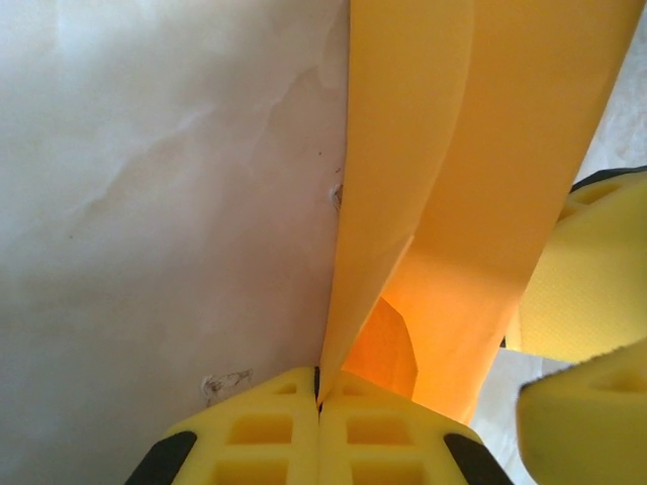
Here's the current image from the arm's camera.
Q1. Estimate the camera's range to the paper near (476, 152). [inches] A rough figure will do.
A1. Roughly 4 in.

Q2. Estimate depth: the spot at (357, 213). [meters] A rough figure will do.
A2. Roughly 0.09 m.

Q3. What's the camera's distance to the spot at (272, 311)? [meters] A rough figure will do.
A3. Roughly 0.09 m.

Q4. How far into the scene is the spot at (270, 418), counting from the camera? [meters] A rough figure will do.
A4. Roughly 0.07 m.

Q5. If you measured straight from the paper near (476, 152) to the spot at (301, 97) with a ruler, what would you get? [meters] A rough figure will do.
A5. Roughly 0.04 m.

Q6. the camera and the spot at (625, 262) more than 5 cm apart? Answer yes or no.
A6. Yes.

